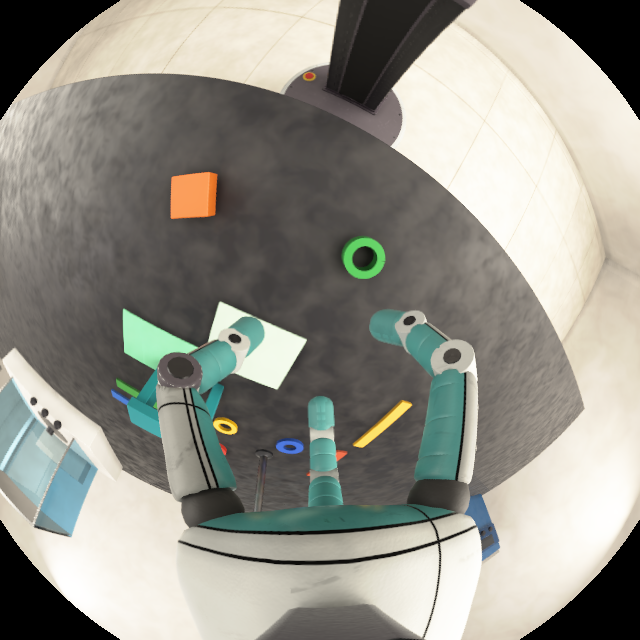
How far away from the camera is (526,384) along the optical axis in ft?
1.49

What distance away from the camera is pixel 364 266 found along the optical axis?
289mm

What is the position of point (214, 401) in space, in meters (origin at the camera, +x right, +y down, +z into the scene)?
(-0.182, 0.141, 0.346)

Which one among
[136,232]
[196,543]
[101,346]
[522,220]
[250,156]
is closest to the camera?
[196,543]

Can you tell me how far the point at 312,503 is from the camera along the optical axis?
7.8 centimetres

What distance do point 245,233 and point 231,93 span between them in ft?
0.65

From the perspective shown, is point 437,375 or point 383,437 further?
point 383,437

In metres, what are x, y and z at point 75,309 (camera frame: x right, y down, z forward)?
(-0.541, -0.023, 0.291)

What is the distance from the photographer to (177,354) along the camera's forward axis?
63mm

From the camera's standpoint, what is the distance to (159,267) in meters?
0.27

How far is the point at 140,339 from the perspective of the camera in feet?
1.07

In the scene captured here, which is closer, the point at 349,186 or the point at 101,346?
the point at 349,186

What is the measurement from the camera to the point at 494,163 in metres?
0.83

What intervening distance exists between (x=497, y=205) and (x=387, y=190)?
1336mm

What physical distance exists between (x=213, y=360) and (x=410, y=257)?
0.28 m

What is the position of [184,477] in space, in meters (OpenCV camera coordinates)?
(-0.030, 0.035, 0.036)

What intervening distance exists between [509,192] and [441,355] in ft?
5.36

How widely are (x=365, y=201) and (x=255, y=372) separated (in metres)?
0.31

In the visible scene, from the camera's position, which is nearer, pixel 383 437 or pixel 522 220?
pixel 383 437

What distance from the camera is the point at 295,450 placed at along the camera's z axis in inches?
19.23

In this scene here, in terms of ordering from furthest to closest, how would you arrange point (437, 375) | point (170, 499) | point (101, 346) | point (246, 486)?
point (170, 499)
point (246, 486)
point (101, 346)
point (437, 375)

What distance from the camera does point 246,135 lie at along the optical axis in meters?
0.20

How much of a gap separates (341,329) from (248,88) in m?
0.36
